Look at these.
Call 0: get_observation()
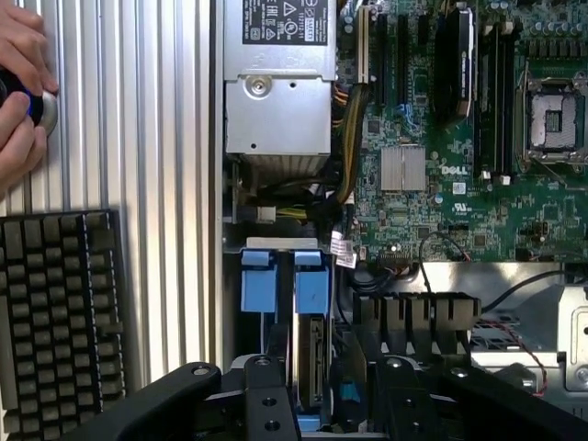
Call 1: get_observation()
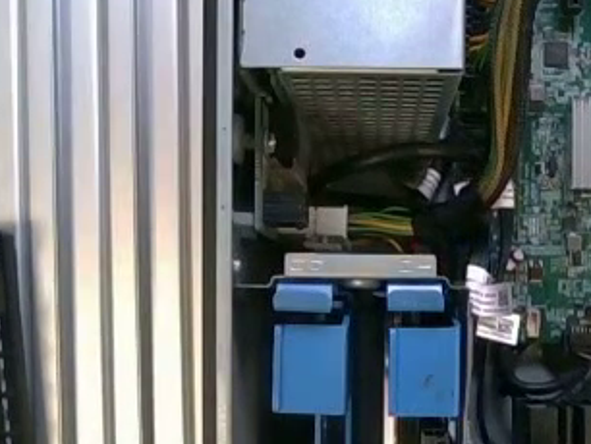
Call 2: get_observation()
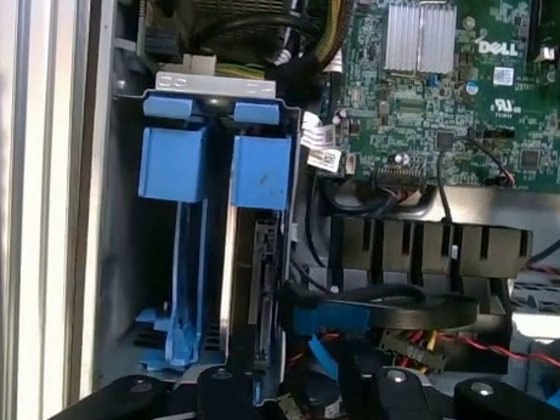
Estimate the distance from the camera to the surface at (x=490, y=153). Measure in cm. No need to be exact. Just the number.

31

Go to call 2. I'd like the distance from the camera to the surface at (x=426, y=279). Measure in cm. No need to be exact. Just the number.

25

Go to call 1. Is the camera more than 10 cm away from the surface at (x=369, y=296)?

Yes

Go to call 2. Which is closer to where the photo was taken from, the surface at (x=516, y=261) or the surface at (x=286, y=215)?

surface at (x=286, y=215)

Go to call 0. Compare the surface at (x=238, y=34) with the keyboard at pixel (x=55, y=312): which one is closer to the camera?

surface at (x=238, y=34)

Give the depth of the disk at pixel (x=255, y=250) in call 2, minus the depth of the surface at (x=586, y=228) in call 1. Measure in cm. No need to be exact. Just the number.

-16

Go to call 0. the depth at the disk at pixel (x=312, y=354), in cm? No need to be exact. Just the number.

24

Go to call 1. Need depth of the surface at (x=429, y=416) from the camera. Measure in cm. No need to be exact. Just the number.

22

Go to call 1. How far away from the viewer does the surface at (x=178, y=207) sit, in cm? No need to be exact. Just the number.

40

